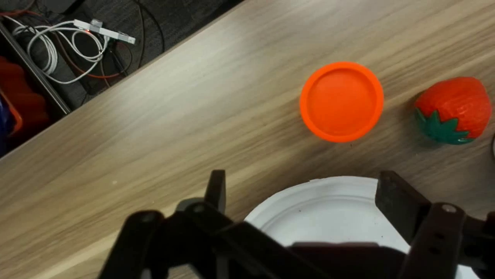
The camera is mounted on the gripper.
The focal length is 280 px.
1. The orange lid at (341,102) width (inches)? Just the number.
2.0
